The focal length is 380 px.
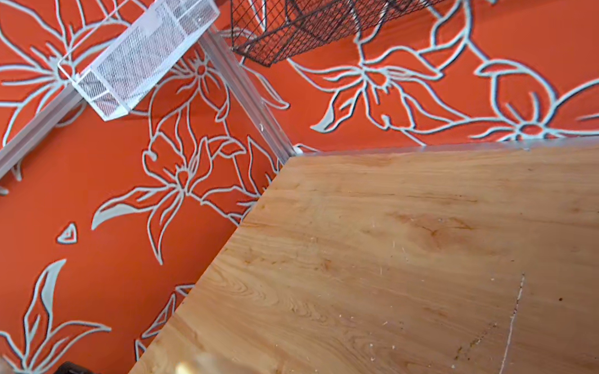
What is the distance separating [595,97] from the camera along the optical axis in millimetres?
548

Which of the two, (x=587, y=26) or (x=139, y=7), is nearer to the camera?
(x=587, y=26)

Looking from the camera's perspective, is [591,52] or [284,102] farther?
[284,102]

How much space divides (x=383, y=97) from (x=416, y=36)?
0.123 m

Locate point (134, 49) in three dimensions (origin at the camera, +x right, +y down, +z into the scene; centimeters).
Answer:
(-27.6, -21.5, 60.1)

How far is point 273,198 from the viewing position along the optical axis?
0.857 metres

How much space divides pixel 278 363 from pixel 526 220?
1.152 ft

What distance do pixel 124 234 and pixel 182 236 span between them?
0.131m

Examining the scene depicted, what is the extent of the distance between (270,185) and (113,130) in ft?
1.225

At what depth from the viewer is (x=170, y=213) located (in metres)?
0.783

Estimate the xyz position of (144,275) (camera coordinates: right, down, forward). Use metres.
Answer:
(-0.328, 0.176, 0.743)

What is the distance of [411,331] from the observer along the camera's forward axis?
0.475 meters

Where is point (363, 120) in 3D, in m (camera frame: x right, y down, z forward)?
(0.112, -0.117, 0.779)

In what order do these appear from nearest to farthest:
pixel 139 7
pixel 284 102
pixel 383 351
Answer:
pixel 383 351 → pixel 139 7 → pixel 284 102

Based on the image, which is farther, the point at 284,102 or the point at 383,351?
the point at 284,102

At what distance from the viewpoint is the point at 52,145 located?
2.032 ft

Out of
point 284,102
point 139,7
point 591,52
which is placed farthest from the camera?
point 284,102

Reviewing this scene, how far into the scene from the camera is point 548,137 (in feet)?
2.008

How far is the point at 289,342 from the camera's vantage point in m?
0.550

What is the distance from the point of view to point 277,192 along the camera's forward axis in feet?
2.842

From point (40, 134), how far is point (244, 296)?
453 mm

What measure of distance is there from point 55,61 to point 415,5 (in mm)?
592

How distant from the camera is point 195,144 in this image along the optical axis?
82.2 cm
